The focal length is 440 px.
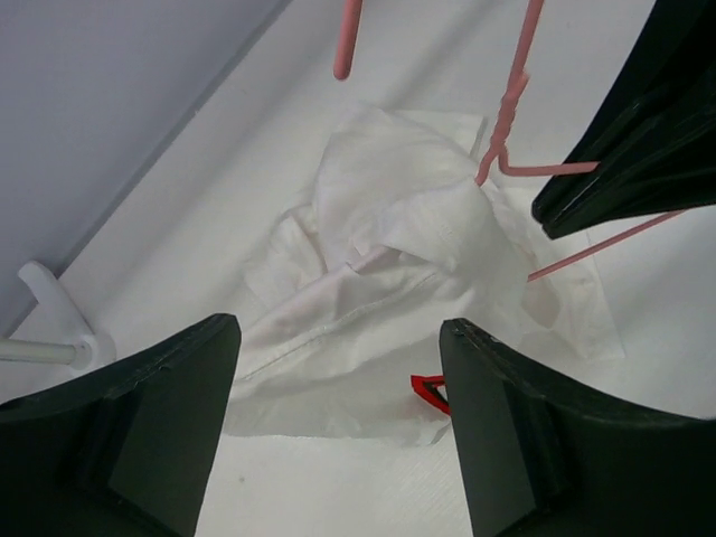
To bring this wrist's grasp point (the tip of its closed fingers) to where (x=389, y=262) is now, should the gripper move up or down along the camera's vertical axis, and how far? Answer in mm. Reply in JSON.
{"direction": "up", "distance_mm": 23}

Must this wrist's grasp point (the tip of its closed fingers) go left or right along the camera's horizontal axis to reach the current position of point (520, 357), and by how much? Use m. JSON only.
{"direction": "right", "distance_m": 0.045}

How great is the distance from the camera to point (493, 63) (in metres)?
0.505

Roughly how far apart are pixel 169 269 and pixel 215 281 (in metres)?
0.077

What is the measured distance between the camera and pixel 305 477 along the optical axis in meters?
0.469

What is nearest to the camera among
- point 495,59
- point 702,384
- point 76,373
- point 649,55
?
point 649,55

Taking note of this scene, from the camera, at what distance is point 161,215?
60.9cm

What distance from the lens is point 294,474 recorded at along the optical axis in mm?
472

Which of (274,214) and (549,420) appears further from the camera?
(274,214)

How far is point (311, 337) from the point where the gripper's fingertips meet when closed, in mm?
64

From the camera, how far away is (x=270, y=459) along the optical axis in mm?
485

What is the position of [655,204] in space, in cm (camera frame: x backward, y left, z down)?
(-19.9, -13.9, -3.3)

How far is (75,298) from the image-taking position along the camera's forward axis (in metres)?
0.624

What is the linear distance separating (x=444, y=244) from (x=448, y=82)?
0.417 metres

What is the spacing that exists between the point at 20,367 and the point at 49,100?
379mm

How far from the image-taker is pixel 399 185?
1.609ft

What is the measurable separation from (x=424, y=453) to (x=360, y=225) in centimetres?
24.6

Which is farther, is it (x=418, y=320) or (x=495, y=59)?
(x=495, y=59)

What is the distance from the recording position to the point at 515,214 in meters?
0.459

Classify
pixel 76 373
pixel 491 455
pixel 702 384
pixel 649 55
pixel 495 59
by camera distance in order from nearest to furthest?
pixel 491 455 < pixel 649 55 < pixel 702 384 < pixel 495 59 < pixel 76 373

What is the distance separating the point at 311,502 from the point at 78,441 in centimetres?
45.2

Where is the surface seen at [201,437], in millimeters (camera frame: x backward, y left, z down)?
(-116, 40, 43)

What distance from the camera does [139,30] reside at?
542 mm

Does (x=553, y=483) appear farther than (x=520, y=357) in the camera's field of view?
No

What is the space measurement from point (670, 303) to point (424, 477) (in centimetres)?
28.5

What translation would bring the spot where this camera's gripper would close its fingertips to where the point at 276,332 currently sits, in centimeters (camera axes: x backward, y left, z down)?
(-6.0, 3.1, 1.1)

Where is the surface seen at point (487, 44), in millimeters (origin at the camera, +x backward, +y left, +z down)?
(-514, -159, -274)
